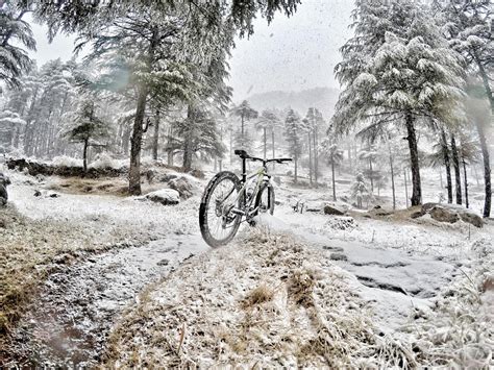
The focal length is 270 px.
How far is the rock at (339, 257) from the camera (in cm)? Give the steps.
Opposite edges: (330, 256), (347, 257)
Actual size ≈ 21.3 cm
Size in pixels = √((347 - 330)² + (257 - 256)²) = 17 px
Distance from the camera = focal length × actual size / size in pixels = 270 × 21.3 / 17 = 338.3 cm
